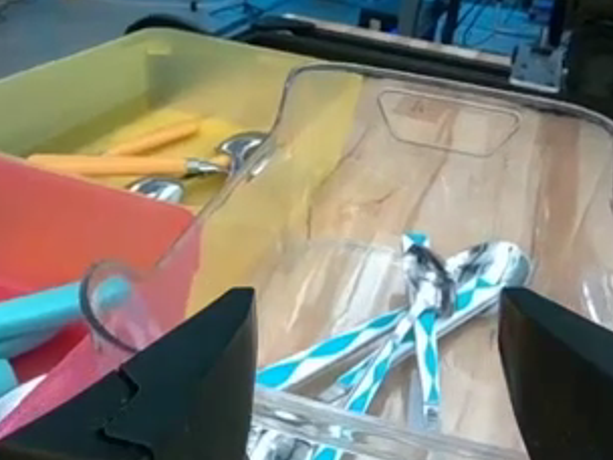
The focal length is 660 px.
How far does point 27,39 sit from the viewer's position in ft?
10.218

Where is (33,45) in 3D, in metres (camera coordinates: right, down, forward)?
(-1.279, -0.865, 3.039)

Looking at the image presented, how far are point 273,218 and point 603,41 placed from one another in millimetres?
427

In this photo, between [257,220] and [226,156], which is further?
[226,156]

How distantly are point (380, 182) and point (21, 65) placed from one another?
276.6cm

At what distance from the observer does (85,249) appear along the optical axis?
30.0 centimetres

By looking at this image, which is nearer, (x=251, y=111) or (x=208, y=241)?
(x=208, y=241)

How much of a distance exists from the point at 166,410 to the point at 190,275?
216mm

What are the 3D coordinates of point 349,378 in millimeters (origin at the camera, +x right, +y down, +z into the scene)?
(18, 63, 280)

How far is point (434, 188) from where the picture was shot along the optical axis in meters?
0.471

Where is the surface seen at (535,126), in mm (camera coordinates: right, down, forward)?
(212, -96, 597)

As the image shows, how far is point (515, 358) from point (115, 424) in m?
0.061

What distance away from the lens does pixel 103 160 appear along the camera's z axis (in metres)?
0.406

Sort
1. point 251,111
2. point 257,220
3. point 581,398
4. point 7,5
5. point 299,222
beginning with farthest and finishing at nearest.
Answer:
point 7,5 > point 251,111 > point 299,222 > point 257,220 > point 581,398

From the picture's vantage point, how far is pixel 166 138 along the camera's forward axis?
0.488 m

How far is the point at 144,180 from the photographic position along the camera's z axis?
41.0cm

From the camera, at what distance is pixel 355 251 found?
0.387m

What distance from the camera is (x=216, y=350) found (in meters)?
0.081

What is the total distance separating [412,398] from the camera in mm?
277

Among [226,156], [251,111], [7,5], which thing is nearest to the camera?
[226,156]

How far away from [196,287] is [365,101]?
358 millimetres

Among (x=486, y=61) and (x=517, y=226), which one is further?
(x=486, y=61)

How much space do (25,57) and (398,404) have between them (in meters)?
3.041
